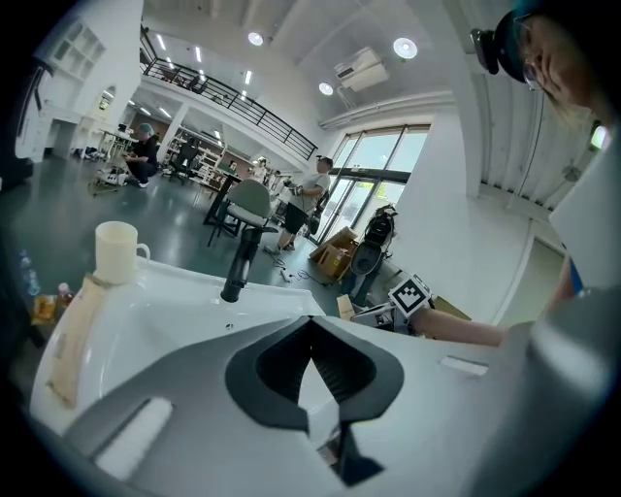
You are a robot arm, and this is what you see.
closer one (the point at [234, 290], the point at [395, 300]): the point at [395, 300]
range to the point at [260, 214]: 1.3 m
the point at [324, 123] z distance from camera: 5.2 m
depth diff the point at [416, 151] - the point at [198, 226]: 1.2 m
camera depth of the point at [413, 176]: 2.4 m
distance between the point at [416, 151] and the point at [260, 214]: 3.9 m
